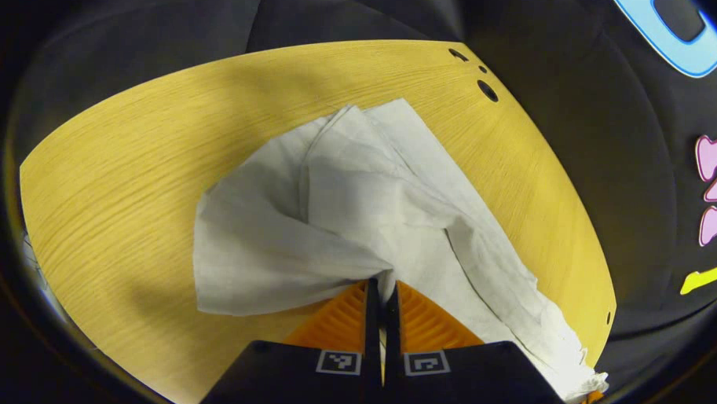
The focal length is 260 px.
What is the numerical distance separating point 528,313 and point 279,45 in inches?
26.48

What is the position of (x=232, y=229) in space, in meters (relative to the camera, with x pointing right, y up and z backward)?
(-0.067, -0.018, -0.123)

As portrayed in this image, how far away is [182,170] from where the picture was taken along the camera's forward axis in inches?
4.76

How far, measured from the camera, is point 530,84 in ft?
1.259

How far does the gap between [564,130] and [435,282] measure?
499mm

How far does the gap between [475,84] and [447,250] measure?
1.153 ft

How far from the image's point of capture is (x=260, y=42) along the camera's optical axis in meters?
0.406

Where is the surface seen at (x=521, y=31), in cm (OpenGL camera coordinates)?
(31.1, 37.0, -30.0)

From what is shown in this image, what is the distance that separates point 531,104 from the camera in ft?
1.379

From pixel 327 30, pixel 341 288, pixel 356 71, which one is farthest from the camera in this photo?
pixel 327 30

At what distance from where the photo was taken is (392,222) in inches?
6.44

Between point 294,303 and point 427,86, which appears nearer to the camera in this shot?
point 294,303

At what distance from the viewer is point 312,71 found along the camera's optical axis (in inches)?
7.58

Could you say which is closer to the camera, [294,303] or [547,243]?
[294,303]

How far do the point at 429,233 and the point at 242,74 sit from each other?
0.661ft

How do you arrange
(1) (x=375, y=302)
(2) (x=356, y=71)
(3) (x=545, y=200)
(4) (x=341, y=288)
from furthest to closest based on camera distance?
(3) (x=545, y=200) > (2) (x=356, y=71) > (4) (x=341, y=288) > (1) (x=375, y=302)

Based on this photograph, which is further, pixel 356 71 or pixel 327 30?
pixel 327 30

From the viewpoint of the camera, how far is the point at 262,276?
0.396 ft

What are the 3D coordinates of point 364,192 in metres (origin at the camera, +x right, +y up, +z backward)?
(0.004, 0.007, -0.157)

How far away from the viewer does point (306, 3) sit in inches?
13.68

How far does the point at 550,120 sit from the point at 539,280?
39.7 cm

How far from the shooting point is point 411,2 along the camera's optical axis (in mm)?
365

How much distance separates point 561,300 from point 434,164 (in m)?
0.327
